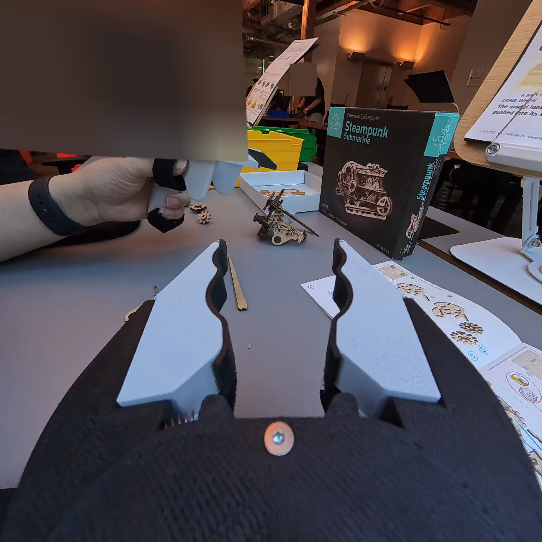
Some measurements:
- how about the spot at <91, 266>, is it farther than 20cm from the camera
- yes
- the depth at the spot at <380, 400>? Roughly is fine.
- Maybe 6cm.
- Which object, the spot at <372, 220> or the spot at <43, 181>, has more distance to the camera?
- That would be the spot at <372, 220>.
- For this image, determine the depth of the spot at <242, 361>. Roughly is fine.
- Approximately 20cm.
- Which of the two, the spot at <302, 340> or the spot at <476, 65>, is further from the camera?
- The spot at <476, 65> is more distant.
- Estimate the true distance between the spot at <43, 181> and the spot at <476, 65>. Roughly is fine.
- Around 562cm.
